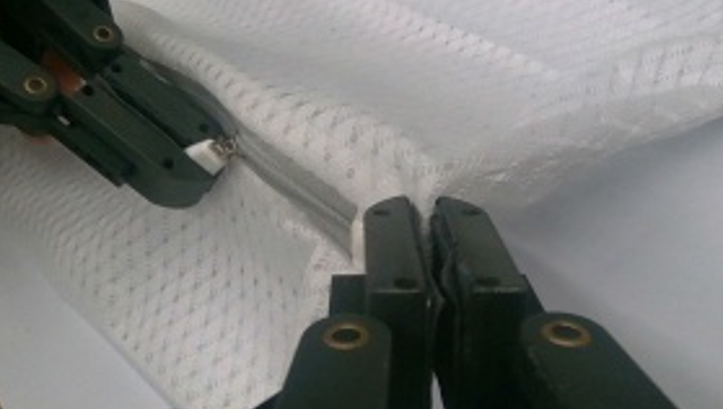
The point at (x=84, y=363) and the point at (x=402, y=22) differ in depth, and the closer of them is the point at (x=84, y=363).
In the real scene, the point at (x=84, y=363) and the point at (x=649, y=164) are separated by 8in, point to point.
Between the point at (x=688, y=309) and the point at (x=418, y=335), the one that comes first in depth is the point at (x=418, y=335).
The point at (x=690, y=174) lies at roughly 6in from the camera.
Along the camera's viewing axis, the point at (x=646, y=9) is 7in out.
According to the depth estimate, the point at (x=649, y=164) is 7in from the camera.
